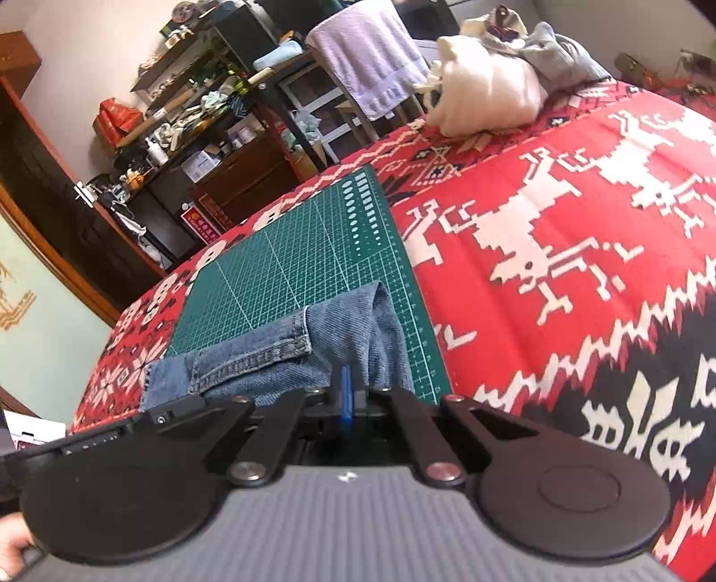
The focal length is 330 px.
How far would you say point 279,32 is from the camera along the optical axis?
1.382 metres

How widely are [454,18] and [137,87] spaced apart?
185.4cm

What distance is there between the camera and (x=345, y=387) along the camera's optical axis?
0.363 feet

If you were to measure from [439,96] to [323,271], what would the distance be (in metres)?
0.215

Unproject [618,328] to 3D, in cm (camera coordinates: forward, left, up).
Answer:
(11.7, -12.9, -1.7)

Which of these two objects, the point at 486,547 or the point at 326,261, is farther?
the point at 326,261

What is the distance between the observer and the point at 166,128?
5.085 ft

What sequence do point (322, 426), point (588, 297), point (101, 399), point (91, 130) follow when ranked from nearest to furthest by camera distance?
point (322, 426) → point (588, 297) → point (101, 399) → point (91, 130)

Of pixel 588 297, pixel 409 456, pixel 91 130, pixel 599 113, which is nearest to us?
pixel 409 456

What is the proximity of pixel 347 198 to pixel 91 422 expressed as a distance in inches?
19.63

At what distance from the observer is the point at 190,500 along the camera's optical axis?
0.141 feet

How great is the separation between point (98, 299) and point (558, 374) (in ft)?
6.094

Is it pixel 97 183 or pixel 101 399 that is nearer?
pixel 101 399

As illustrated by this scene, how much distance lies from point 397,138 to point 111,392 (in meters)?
0.558

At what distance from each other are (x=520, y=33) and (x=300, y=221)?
14.11 inches

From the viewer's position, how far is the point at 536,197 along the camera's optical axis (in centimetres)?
20.3

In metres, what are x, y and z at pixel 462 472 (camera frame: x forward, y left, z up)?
(0.054, -0.022, -0.034)

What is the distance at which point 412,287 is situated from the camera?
0.213 metres

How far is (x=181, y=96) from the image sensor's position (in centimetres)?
153.6

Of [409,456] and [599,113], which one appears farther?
[599,113]

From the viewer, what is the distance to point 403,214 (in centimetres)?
28.2

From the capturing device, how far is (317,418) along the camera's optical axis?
89 millimetres

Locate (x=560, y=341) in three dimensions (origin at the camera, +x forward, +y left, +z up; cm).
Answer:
(13.4, -10.3, -2.3)
